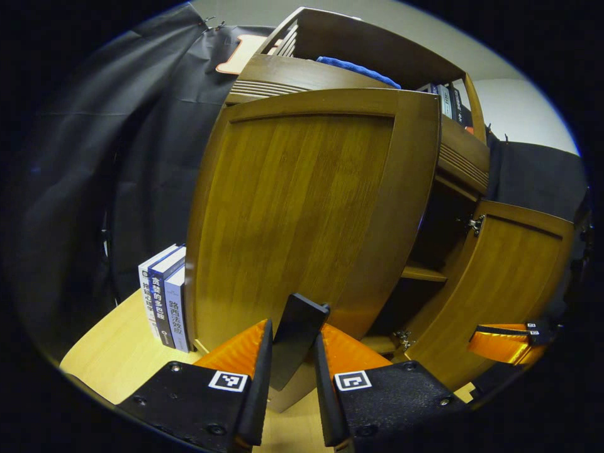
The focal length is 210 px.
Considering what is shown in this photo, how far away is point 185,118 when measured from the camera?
0.53m

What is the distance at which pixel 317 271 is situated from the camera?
14.8cm

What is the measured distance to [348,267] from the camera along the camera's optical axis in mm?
135

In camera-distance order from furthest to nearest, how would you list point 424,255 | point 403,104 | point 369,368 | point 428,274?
1. point 424,255
2. point 428,274
3. point 403,104
4. point 369,368

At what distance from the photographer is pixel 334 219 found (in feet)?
0.46

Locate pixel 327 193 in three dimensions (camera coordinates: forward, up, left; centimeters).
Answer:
(14.1, 2.7, -1.8)

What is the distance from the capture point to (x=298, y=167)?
154 mm

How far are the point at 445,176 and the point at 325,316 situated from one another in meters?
0.38

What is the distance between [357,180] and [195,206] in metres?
0.24

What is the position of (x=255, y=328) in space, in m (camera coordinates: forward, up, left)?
(0.115, -0.077, 0.030)

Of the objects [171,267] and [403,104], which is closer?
[403,104]

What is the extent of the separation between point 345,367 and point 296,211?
125mm

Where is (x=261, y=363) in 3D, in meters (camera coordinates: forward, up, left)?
(0.075, -0.076, 0.019)

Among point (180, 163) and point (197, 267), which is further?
point (180, 163)

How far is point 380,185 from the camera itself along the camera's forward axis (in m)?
0.12

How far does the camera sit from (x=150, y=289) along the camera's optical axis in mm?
298

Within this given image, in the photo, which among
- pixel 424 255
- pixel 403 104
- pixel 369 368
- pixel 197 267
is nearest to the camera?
pixel 369 368

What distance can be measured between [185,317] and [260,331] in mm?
331

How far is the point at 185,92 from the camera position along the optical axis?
474mm

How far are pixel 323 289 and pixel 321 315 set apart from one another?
0.136 feet

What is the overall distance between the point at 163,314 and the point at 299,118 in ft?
1.52

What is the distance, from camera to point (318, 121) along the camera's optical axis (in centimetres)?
14.1

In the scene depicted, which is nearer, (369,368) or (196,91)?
(369,368)
